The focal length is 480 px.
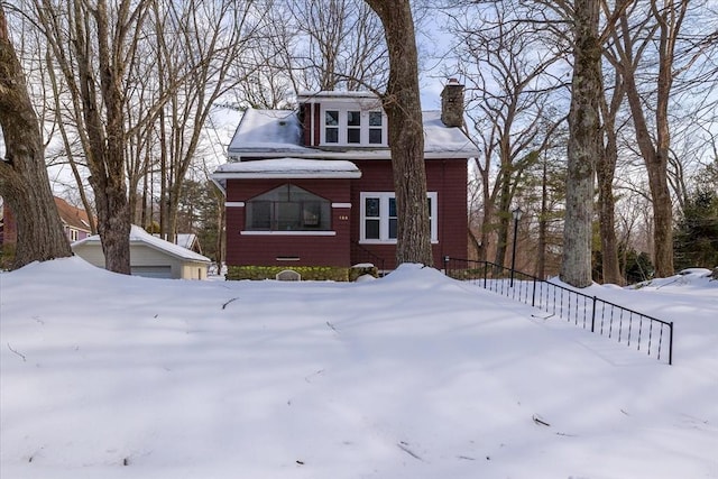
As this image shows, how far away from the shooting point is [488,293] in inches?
272

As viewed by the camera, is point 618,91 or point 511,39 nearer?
point 511,39

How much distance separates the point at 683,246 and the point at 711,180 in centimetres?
336

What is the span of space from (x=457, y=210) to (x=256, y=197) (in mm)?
5961

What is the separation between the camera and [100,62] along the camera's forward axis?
29.6ft

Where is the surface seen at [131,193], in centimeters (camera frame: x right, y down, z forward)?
(-954, -193, 2005)

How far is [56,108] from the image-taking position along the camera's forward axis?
16.3 meters

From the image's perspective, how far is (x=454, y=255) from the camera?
14391 millimetres

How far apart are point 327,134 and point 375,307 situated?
10.8 meters

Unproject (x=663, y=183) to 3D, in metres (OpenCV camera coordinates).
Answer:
(8.43, -1.55, 13.21)

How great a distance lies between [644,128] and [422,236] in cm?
968

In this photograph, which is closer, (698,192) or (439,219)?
(439,219)

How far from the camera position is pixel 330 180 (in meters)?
13.3

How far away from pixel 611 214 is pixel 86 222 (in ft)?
143

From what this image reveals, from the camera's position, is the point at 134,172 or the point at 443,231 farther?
the point at 134,172

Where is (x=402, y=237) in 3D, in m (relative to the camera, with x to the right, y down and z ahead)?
(0.73, -0.04, 8.05)

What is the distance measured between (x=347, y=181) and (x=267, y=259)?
10.2 ft

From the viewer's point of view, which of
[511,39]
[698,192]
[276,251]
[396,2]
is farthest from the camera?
[698,192]

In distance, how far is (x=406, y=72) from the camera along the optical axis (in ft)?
26.1

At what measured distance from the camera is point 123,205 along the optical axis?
372 inches

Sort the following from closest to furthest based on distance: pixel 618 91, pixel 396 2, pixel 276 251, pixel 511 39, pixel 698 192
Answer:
1. pixel 396 2
2. pixel 511 39
3. pixel 276 251
4. pixel 618 91
5. pixel 698 192

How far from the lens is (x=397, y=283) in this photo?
6.52 meters

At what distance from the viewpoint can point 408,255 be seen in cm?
796
